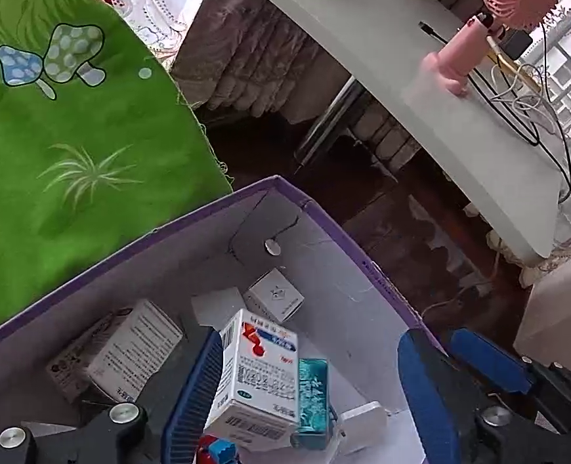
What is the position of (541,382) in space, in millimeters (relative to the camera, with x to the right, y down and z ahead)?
(136, 82, 175)

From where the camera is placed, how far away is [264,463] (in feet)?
0.97

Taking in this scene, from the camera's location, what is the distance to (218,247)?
37.7 centimetres

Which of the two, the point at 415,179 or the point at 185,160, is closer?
the point at 185,160

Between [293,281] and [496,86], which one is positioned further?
[496,86]

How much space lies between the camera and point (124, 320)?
0.25m

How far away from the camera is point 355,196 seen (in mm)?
1481

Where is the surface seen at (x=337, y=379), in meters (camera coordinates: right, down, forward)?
(0.050, 0.144, 0.377)

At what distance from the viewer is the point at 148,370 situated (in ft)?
0.80

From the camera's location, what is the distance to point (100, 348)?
23.1 cm

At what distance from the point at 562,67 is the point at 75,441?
1.70 meters

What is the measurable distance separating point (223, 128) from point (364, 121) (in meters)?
0.53

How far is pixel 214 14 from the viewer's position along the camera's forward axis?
0.82m

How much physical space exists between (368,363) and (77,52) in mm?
367

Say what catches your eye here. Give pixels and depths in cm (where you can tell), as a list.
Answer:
- teal carton [314,403]
- white medicine carton [260,380]: 25.6 cm

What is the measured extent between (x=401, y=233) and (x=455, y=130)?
1.19 meters

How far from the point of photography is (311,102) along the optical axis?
1.22 m

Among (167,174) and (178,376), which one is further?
(167,174)
